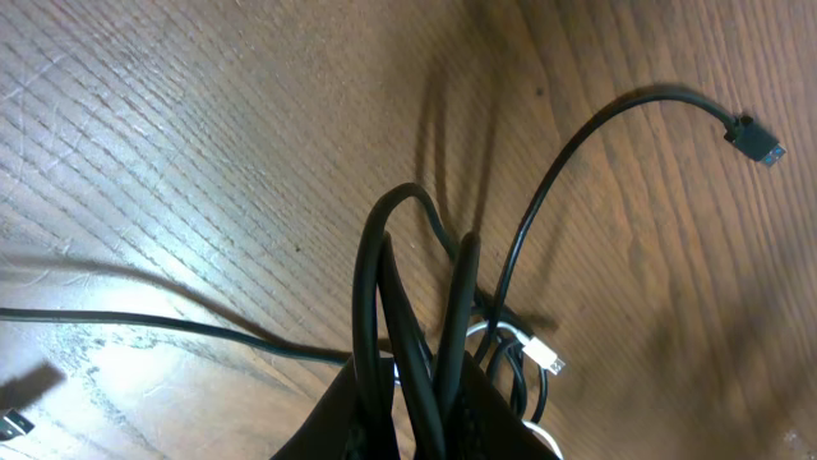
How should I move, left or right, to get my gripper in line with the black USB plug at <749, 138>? To line up with the black USB plug at <749, 138>, the gripper must shift right.
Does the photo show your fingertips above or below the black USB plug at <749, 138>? In the photo, the fingertips are below the black USB plug at <749, 138>.
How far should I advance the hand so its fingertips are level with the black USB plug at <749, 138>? Along the tool axis, the black USB plug at <749, 138> sits beyond the tool tip by 0.157 m.
